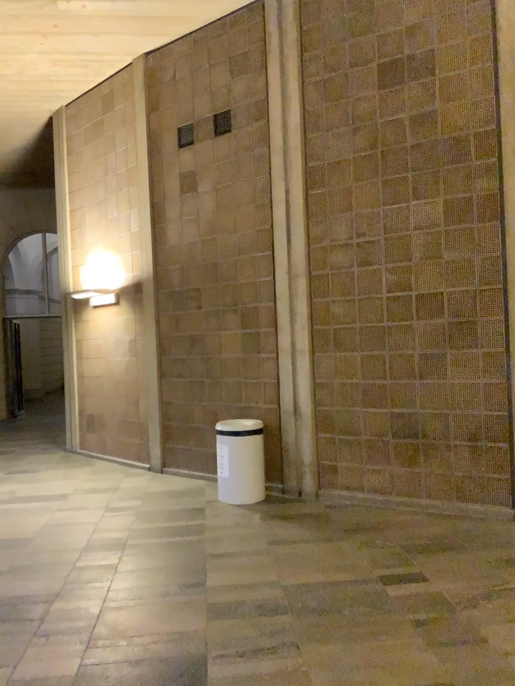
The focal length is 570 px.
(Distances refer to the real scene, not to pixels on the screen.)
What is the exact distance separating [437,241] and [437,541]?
7.75 feet

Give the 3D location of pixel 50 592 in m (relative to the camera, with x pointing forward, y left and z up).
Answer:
(3.43, 1.23, -1.54)

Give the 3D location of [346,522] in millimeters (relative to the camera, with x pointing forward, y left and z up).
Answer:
(4551, -713, -1488)

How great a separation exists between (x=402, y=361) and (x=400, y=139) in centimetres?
192

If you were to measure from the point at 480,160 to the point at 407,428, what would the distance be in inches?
89.9

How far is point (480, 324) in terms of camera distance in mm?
4602

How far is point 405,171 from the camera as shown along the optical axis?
4906 millimetres

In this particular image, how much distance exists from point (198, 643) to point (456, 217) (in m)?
3.65

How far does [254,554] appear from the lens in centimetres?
393

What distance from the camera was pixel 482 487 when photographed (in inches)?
182

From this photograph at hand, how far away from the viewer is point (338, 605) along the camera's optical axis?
316cm

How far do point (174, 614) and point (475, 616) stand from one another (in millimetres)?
1596

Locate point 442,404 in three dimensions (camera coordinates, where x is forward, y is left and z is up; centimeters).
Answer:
(478, -155, -58)

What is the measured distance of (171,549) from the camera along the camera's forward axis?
13.4ft

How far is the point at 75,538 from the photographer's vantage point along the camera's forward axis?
436 cm

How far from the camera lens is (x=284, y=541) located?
4164 millimetres

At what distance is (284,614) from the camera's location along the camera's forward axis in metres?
3.09
